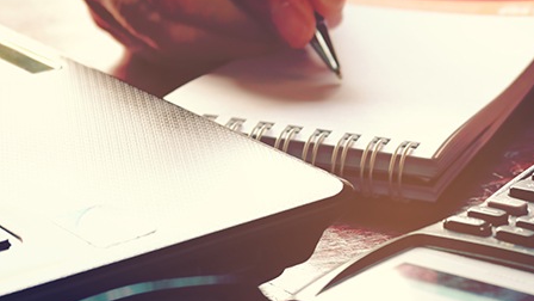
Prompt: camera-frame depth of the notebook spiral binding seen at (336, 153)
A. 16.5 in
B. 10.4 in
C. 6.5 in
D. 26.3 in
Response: A

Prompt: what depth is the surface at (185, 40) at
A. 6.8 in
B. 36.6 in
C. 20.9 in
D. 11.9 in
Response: C

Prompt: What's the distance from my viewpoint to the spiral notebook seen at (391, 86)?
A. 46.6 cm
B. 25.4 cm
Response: A

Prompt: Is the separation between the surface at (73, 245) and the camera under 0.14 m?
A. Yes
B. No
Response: B

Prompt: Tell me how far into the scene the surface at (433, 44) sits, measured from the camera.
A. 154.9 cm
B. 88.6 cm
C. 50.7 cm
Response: C

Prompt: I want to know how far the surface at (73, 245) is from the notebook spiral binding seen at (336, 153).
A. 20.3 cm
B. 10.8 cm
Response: B

